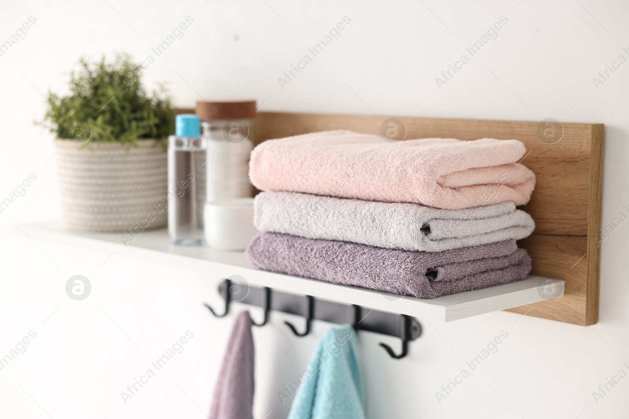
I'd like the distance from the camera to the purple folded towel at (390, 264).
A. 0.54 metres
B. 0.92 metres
B.

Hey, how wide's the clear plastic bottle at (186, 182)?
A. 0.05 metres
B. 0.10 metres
A.

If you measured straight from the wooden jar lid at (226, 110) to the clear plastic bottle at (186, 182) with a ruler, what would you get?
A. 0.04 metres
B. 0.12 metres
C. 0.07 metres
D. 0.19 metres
B.

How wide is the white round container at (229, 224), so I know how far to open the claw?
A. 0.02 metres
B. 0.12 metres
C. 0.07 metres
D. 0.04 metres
C.

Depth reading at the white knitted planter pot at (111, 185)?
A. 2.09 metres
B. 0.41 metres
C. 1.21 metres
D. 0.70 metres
C.

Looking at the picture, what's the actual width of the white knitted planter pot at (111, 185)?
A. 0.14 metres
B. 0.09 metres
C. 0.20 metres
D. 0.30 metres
A.

